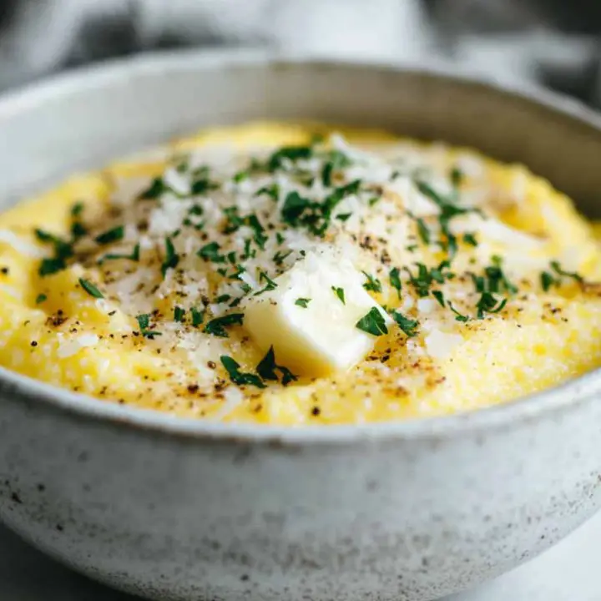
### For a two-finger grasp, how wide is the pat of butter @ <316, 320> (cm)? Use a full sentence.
To grasp the pat of butter @ <316, 320>, the gripper must open about 2.5 centimetres.

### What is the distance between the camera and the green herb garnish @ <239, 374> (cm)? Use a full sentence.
The camera sees the green herb garnish @ <239, 374> at a depth of 29.2 centimetres.

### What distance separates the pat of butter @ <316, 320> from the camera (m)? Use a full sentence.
From the viewpoint of this photo, the pat of butter @ <316, 320> is 0.298 metres away.

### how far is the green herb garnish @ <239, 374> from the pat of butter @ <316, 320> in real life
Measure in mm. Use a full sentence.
Measured in 3D, the distance from the pat of butter @ <316, 320> to the green herb garnish @ <239, 374> is 21 millimetres.

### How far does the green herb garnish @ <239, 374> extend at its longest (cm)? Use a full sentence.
Taking its longest dimension, the green herb garnish @ <239, 374> measures about 1.1 centimetres.

